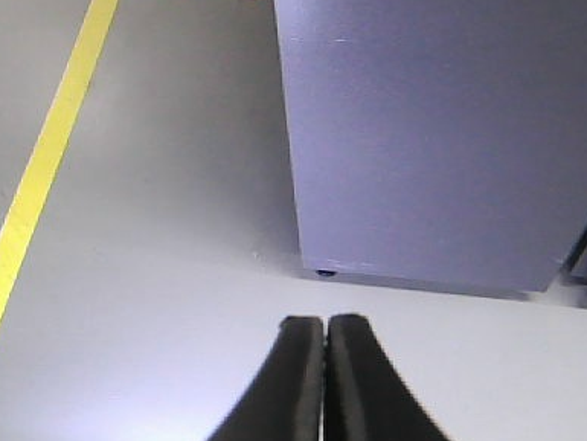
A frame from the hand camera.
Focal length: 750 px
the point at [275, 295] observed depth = 113 centimeters
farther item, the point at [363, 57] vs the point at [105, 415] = the point at [105, 415]
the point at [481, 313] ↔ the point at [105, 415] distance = 55 centimeters
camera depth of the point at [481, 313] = 107 centimeters
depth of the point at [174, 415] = 107 centimeters
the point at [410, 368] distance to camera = 105 centimeters
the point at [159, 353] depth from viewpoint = 111 centimeters
